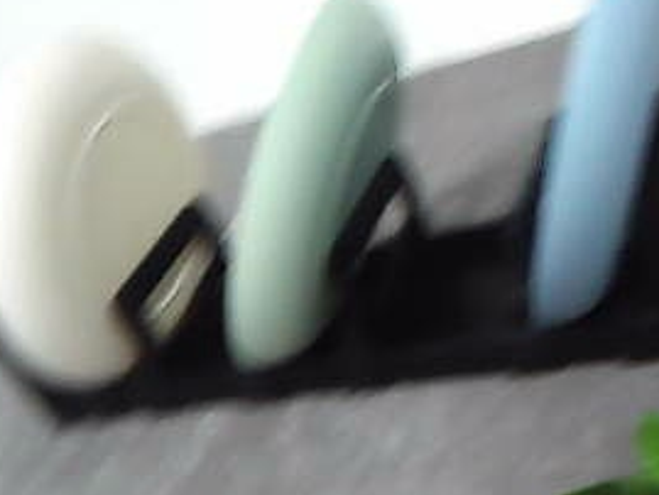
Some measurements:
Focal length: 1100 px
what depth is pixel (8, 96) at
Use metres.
Close to 0.563 meters.
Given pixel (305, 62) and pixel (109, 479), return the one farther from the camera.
Pixel (109, 479).
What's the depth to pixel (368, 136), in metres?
Around 0.534 meters.
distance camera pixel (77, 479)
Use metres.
Close to 0.618 meters.
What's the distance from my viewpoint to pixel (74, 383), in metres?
Around 0.643 meters.
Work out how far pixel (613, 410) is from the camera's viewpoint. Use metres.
The depth is 0.462 meters.
